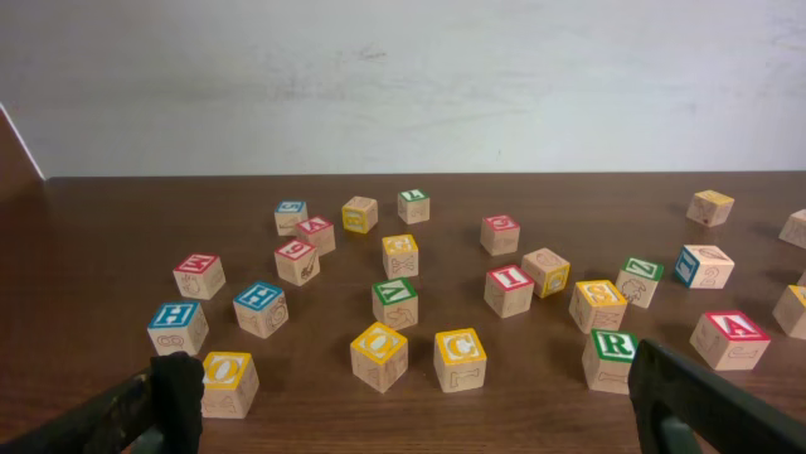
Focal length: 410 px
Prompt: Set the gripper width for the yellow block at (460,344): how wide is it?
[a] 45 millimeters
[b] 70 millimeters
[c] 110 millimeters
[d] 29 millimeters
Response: [d] 29 millimeters

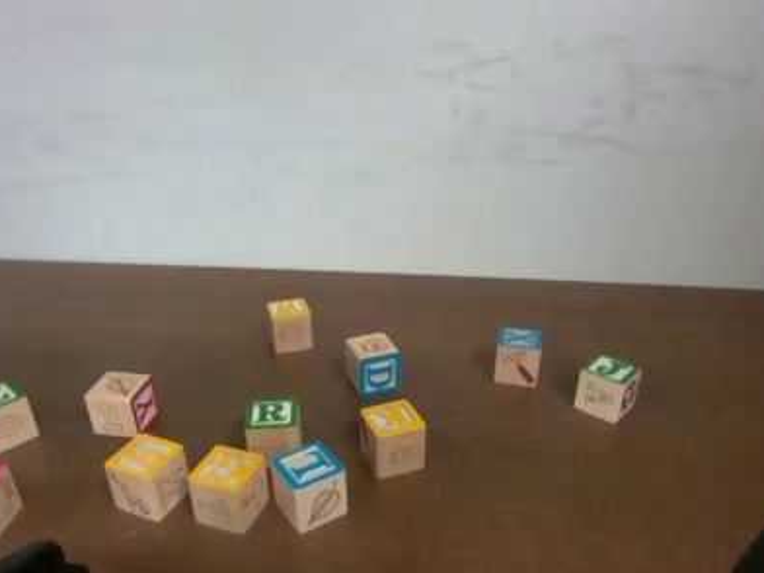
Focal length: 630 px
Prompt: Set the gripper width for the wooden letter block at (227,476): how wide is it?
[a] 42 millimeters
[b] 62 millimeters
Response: [a] 42 millimeters

